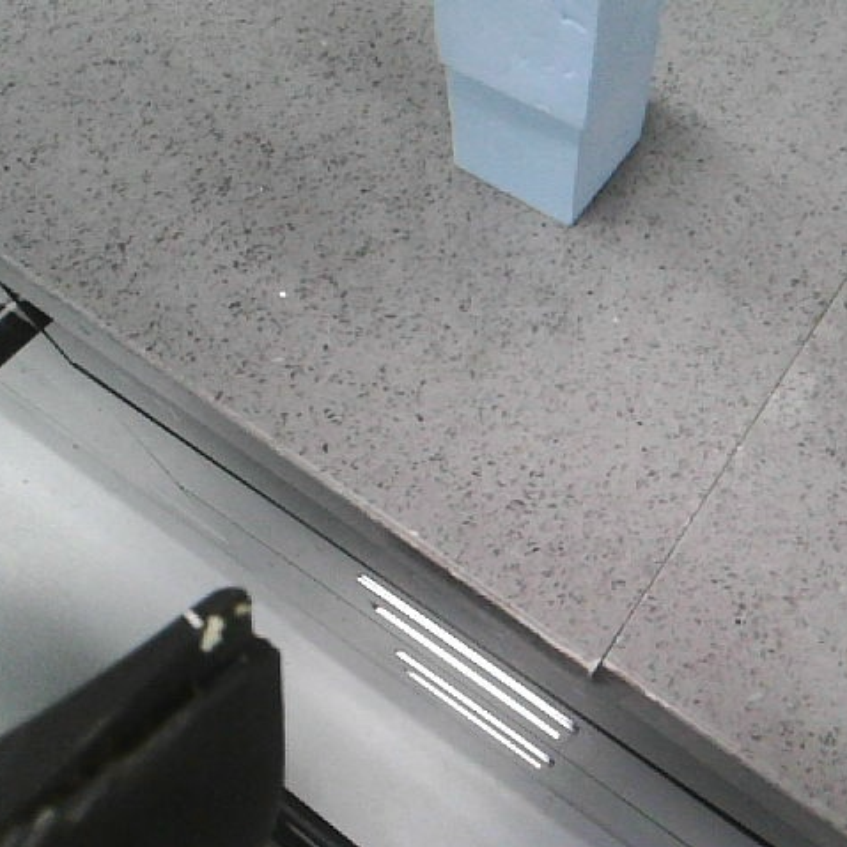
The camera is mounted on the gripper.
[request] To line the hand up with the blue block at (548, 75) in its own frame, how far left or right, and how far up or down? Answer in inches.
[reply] Left: 0.2 in; up: 2.8 in.
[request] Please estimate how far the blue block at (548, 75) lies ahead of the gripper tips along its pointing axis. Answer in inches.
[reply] About 8.6 in.
